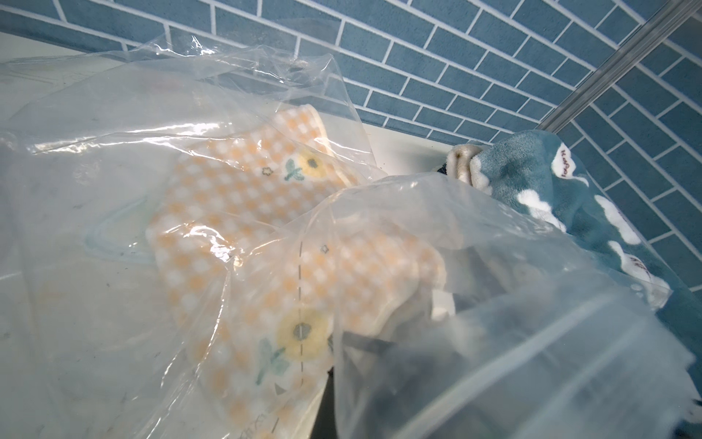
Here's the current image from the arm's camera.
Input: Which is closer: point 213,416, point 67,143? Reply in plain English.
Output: Point 213,416, I think.
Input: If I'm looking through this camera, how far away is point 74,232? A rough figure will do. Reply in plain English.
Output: Roughly 0.22 meters from the viewpoint.
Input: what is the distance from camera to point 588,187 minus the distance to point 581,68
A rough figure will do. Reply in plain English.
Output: Approximately -0.20 meters.
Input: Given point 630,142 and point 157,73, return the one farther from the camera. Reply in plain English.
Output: Point 630,142 is more distant.
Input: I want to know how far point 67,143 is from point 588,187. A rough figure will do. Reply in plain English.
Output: That's roughly 0.60 meters.
